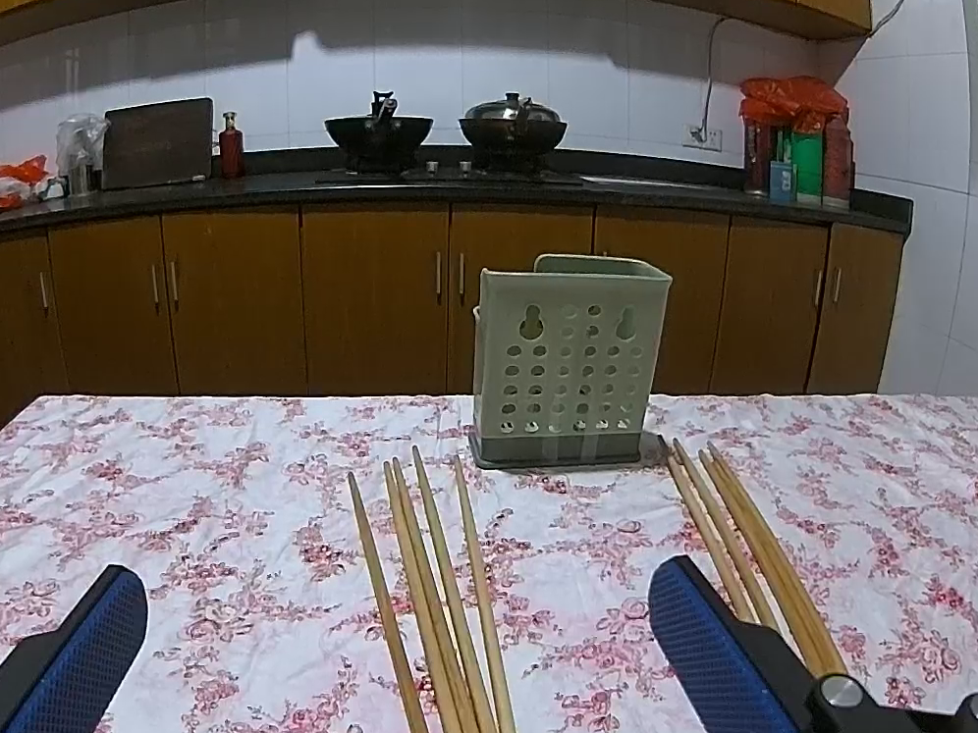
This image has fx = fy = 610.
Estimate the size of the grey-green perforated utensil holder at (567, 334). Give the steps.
True size ≈ 15.3 cm
Opposite edges: (566, 464), (575, 256)
Size in pixels = √((575 − 566)² + (464 − 256)²) = 208 px
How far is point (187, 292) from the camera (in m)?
1.524
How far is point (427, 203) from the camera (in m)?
1.445
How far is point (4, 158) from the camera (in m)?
1.869
